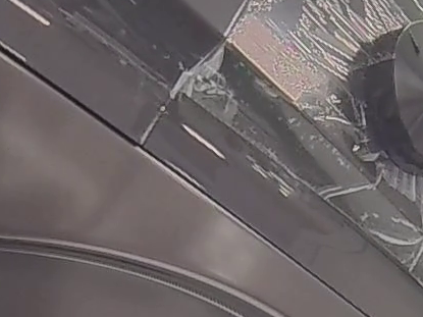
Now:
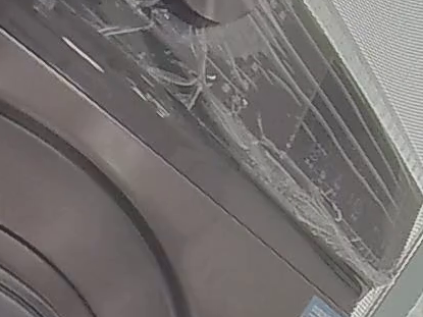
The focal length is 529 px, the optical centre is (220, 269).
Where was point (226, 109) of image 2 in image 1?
out of view
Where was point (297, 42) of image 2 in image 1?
out of view
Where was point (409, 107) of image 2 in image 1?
out of view
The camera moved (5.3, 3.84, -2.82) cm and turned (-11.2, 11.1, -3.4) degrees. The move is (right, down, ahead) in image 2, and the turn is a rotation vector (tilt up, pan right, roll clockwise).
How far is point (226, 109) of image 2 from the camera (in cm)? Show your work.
Match in image 1: out of view, so can't triangulate
Depth ≈ 25.9 cm
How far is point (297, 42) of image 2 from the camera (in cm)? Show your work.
Match in image 1: out of view, so can't triangulate
Depth ≈ 28.0 cm
